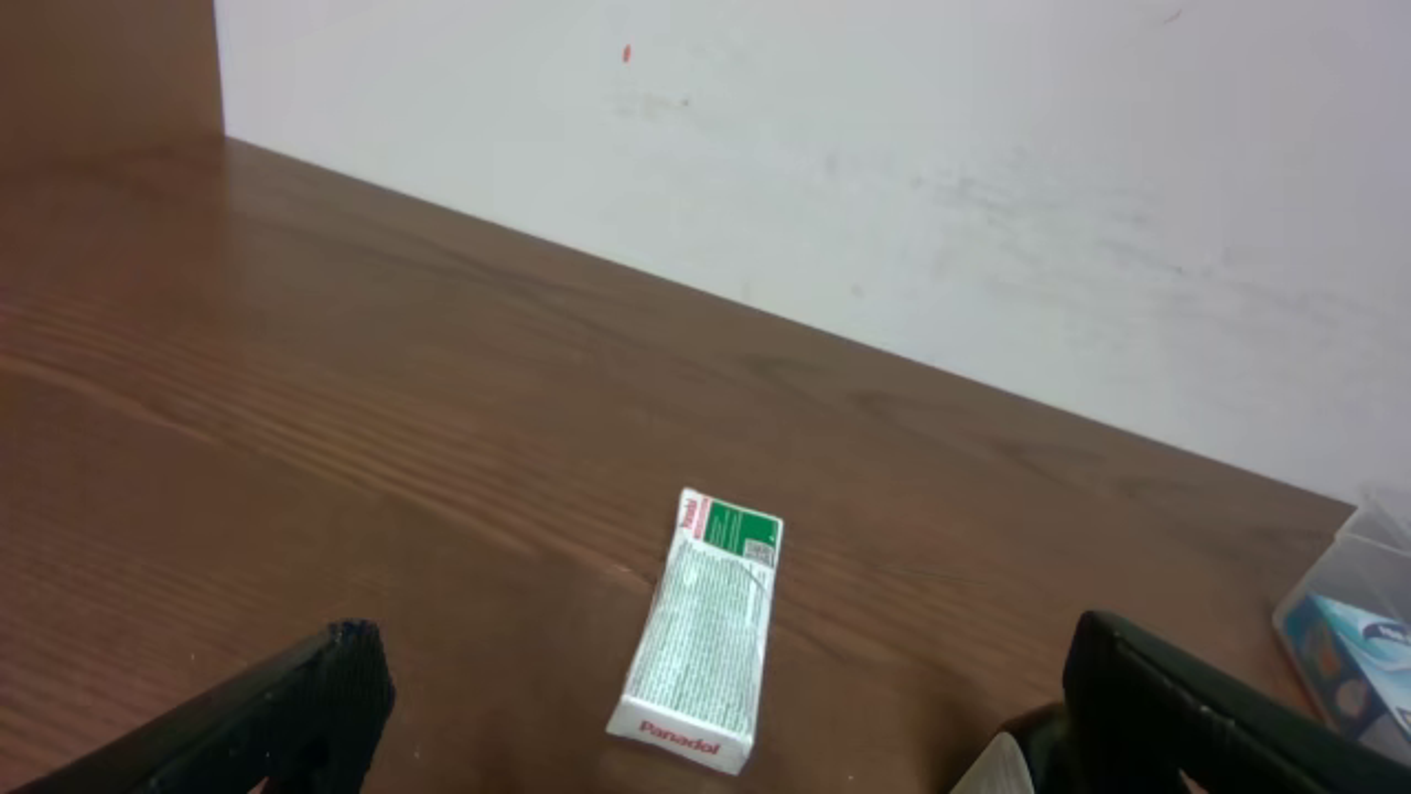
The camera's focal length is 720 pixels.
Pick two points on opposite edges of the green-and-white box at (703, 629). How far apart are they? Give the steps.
Actual size ~ 4.6 cm
Edge pixels: (651, 612), (764, 649)
Apparent size = sqrt((764 - 651)**2 + (649 - 612)**2) = 119 px
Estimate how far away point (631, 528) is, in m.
0.357
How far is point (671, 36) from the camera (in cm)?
53.4
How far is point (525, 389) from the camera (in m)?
0.434
